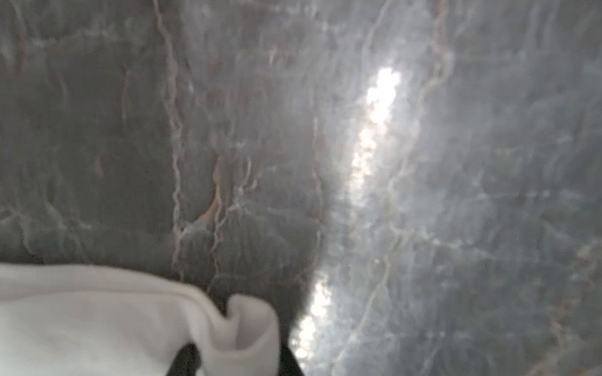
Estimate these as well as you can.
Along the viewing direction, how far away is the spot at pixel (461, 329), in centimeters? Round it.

10

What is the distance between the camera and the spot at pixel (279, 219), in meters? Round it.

0.08

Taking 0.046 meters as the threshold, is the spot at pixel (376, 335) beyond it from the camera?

yes

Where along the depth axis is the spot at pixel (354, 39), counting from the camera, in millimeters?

70

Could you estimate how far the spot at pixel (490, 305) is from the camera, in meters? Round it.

0.10

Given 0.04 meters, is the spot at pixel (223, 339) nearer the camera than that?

no

